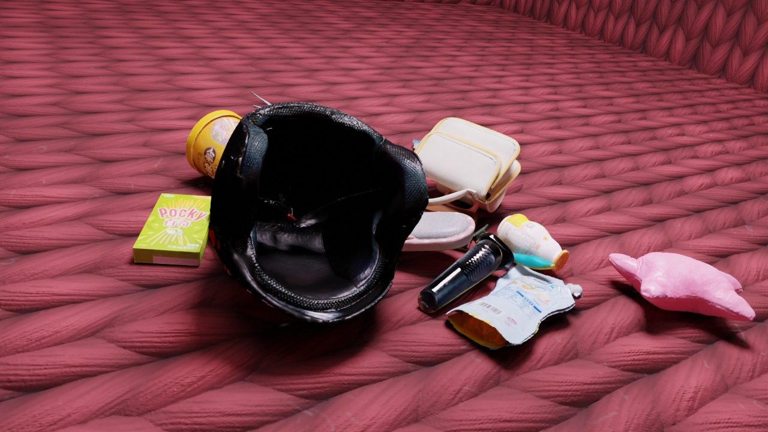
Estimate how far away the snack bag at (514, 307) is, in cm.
72.2
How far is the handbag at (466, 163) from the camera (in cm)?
91.5
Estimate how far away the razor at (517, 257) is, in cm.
80.6
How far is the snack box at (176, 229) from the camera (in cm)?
78.8
